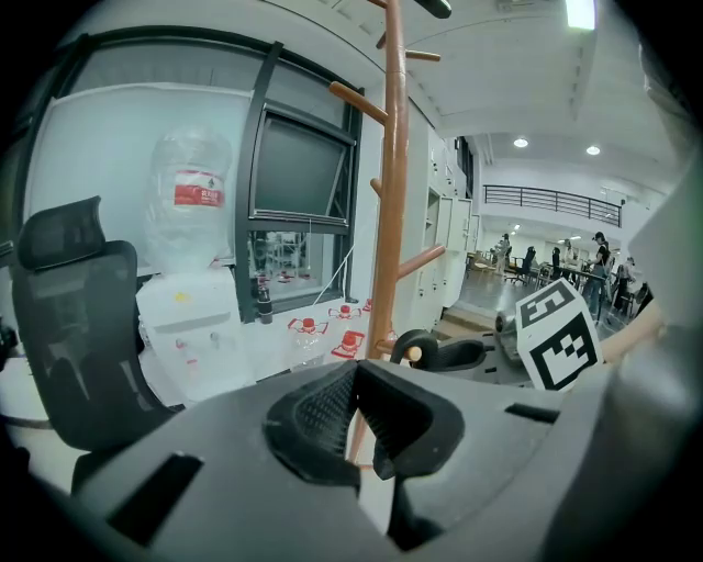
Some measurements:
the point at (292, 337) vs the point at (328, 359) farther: point at (292, 337)
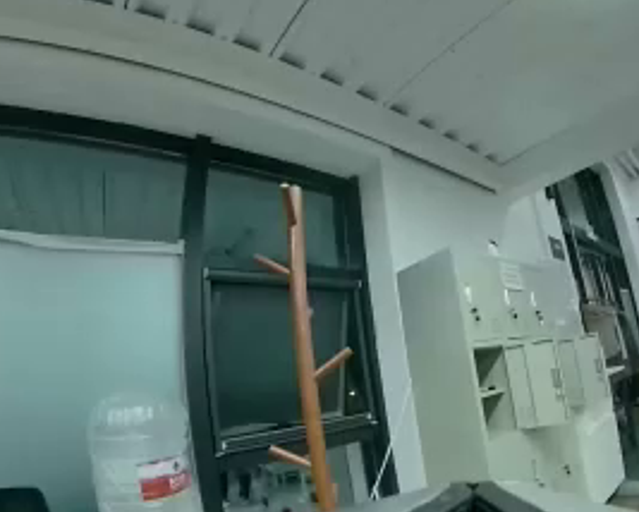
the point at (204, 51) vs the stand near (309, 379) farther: point at (204, 51)
